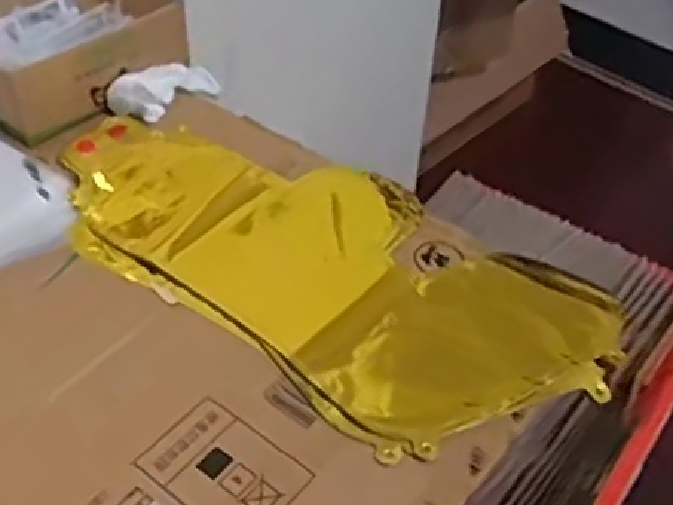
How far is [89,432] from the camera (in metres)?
0.54

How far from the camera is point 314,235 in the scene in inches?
26.31

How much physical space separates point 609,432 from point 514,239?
0.30 m

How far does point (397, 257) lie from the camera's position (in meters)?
0.66

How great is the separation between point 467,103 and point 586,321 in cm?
156.5

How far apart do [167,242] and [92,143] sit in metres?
0.14

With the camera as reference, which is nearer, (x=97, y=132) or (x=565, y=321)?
(x=565, y=321)

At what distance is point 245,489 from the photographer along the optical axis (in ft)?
1.67

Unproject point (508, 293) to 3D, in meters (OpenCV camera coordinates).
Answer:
(0.125, 0.030, 0.627)

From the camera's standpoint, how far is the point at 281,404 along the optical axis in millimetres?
552

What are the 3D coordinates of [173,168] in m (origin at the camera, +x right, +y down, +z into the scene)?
(-0.132, -0.068, 0.707)

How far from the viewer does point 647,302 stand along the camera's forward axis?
1.01 metres

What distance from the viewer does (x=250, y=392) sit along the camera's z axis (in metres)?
0.56

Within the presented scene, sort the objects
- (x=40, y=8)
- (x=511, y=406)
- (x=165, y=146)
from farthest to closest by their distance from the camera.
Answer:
(x=40, y=8) > (x=165, y=146) > (x=511, y=406)

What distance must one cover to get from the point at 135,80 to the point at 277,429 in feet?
1.17

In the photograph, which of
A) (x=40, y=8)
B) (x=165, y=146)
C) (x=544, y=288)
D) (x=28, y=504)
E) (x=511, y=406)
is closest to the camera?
(x=28, y=504)

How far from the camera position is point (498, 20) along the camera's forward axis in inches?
74.45

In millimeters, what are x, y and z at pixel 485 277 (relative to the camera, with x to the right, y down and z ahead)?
(109, 18, 634)

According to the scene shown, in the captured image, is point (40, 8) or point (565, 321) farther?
point (40, 8)

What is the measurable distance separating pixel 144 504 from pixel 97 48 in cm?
41.6

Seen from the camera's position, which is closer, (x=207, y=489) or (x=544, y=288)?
(x=207, y=489)

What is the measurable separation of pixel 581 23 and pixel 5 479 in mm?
2436

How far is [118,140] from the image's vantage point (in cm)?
73.1
